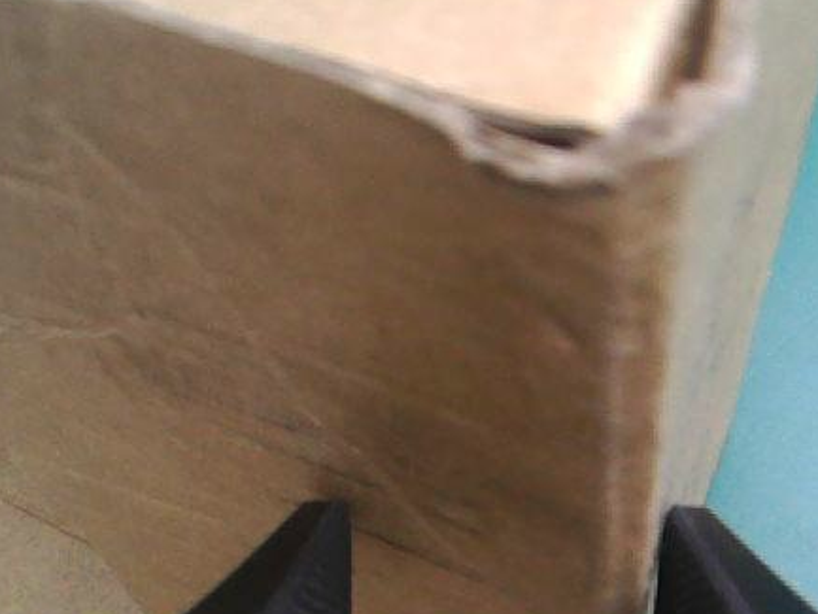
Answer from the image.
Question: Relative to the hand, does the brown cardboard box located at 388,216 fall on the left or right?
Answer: Left

